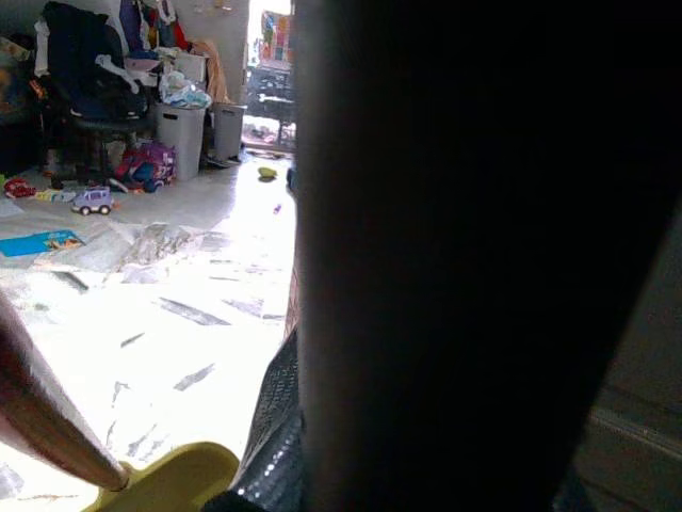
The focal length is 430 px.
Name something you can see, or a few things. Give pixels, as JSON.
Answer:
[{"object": "marble floor", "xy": [160, 309]}]

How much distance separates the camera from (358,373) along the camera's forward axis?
77mm

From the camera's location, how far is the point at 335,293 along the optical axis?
73 mm

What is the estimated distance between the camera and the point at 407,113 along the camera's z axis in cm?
6.1

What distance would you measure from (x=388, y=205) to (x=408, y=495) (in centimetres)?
5.7

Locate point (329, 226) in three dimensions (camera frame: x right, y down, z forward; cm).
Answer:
(-0.2, -0.4, 6.9)

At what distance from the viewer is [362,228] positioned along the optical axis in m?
0.067

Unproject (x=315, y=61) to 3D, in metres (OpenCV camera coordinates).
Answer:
(-0.004, -0.027, 0.062)

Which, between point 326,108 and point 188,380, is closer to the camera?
point 326,108

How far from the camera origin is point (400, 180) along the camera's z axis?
0.064 metres

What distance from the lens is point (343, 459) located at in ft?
0.275

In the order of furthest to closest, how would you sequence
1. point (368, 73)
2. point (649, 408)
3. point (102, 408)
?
point (102, 408), point (649, 408), point (368, 73)

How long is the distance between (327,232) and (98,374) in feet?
4.269

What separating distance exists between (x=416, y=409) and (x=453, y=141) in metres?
0.046

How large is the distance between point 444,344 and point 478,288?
1.1cm

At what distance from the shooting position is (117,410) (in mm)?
1054

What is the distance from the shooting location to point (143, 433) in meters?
1.007

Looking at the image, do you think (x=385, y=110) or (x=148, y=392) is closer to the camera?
(x=385, y=110)
